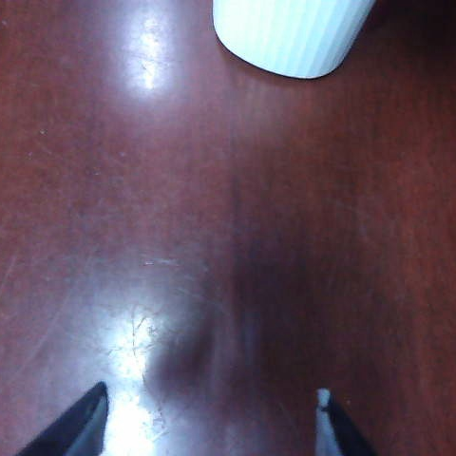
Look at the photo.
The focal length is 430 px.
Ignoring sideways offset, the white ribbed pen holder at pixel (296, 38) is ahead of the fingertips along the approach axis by 18 cm.
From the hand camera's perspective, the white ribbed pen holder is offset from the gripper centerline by 6 cm up.
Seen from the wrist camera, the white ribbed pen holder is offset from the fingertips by 3 cm to the right.
